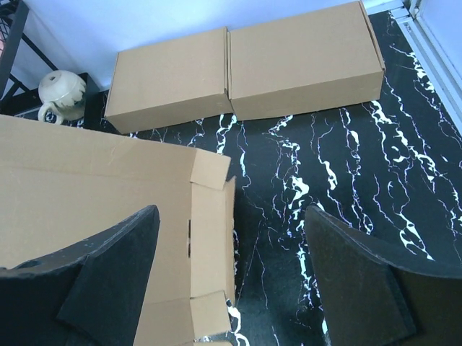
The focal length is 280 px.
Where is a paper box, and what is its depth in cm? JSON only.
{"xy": [316, 60], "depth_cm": 49.0}
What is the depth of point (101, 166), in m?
0.382
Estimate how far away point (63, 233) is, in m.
0.344
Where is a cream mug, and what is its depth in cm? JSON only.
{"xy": [61, 88], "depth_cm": 60.1}
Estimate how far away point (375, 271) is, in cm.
7.5
